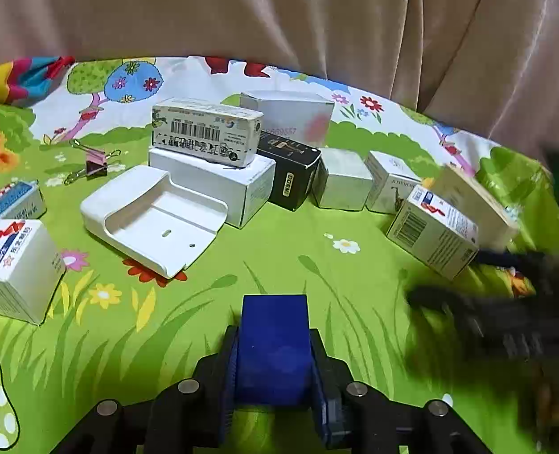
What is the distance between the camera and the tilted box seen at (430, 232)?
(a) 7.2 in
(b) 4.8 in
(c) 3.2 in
(a)
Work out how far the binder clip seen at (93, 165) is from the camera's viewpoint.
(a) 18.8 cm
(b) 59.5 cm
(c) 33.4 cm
(a)
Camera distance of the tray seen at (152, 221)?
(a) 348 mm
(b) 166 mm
(b)
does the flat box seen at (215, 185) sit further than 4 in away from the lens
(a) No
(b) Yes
(b)
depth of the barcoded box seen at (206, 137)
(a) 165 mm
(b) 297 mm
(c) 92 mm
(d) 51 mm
(a)
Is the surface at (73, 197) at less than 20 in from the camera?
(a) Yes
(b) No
(a)
